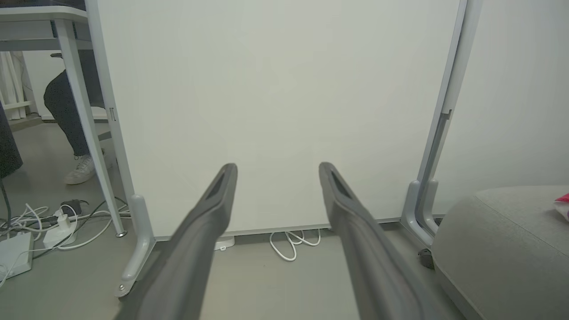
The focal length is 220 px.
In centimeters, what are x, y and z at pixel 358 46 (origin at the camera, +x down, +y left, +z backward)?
(-30.3, -21.0, -61.3)

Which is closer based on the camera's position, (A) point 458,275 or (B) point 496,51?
(A) point 458,275

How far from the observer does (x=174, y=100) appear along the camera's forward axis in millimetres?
594

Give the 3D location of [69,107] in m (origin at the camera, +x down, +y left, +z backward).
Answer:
(-0.233, 1.119, -1.078)

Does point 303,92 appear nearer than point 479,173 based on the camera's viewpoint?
Yes

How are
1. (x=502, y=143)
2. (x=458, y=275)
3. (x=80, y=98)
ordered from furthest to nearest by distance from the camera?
(x=502, y=143)
(x=80, y=98)
(x=458, y=275)

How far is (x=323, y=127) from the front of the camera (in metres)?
0.683

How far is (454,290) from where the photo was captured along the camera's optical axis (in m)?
0.541

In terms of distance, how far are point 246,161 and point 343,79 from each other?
38.2 cm

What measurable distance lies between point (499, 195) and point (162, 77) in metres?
0.909

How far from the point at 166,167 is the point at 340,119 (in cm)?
55.6

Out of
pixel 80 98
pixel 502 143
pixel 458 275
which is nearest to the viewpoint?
pixel 458 275

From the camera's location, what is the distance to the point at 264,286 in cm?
66.0

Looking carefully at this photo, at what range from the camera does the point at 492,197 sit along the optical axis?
0.514m

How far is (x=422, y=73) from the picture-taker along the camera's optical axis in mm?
667

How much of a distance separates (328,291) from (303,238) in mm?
228

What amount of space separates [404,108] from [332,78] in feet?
0.878

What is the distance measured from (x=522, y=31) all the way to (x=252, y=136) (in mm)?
943

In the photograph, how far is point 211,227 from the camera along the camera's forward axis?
0.255 feet

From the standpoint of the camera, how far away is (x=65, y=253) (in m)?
0.749

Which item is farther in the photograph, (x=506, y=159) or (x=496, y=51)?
(x=506, y=159)

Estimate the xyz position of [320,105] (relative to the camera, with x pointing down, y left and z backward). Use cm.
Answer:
(-14.3, -10.8, -65.7)

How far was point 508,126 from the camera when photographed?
78.0 cm
